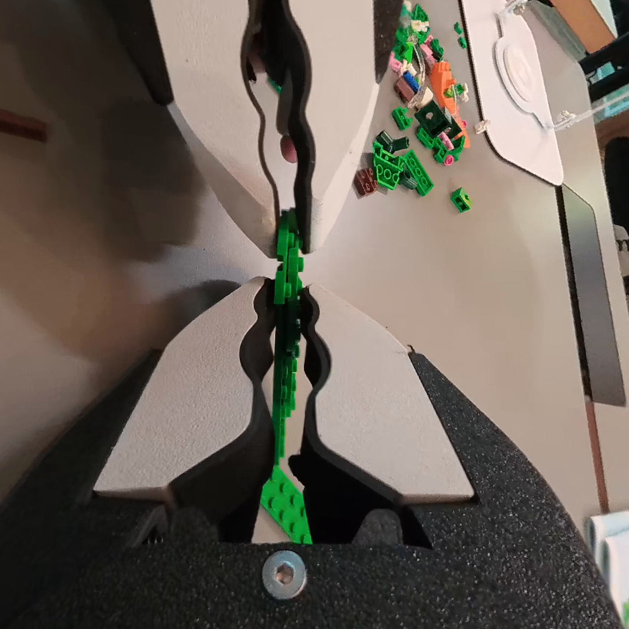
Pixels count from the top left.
Checking: how far is the longer green plate at <282, 392> from my camera right now? Give it in millimeters. I'd estimate 138 mm.
Checking: how far is the spot at pixel <3, 73> from my camera right now? Give it in millimeters. I'd estimate 131 mm.
Checking: how far is the spot at pixel <42, 476> from my camera right now? Give it in millimeters. I'd estimate 61 mm.
Checking: how far is the spot at pixel <345, 241> from my camera right now? Give it in millimeters. I'd estimate 225 mm.
